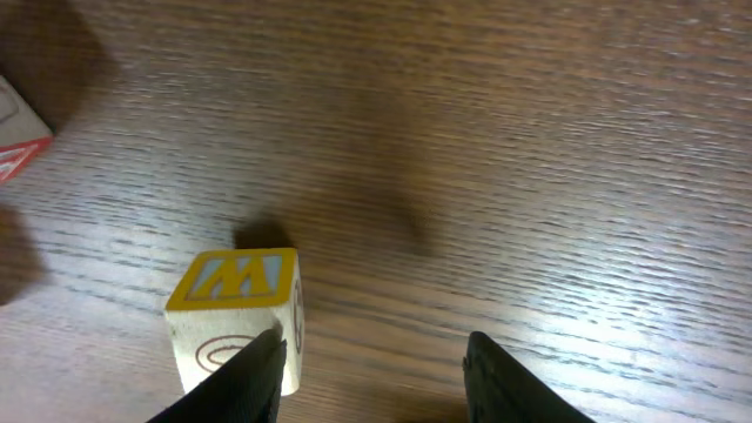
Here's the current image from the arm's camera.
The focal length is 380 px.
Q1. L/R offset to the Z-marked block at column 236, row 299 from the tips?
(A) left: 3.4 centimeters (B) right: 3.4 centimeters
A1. A

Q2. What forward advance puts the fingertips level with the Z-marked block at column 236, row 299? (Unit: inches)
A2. 0.3 inches

